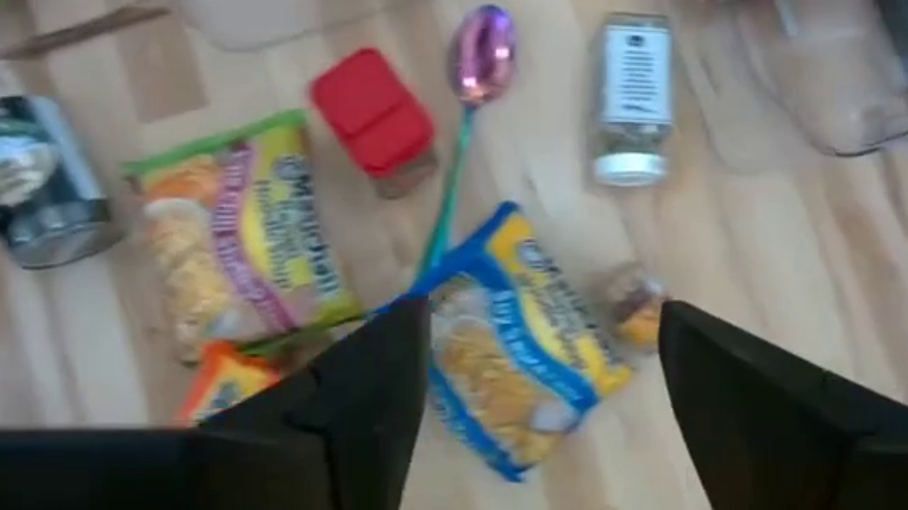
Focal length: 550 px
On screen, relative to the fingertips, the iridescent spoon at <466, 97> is higher.
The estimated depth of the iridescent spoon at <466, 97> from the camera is 377 millimeters.
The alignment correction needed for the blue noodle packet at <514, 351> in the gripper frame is 2 millimeters to the left and 124 millimeters down.
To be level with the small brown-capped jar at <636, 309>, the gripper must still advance 205 millimeters.
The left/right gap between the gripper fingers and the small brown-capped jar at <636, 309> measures 74 millimeters to the right.
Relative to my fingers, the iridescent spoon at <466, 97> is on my left.
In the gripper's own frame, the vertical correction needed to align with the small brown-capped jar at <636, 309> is 111 millimeters down.
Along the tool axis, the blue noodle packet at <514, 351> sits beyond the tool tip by 178 millimeters.
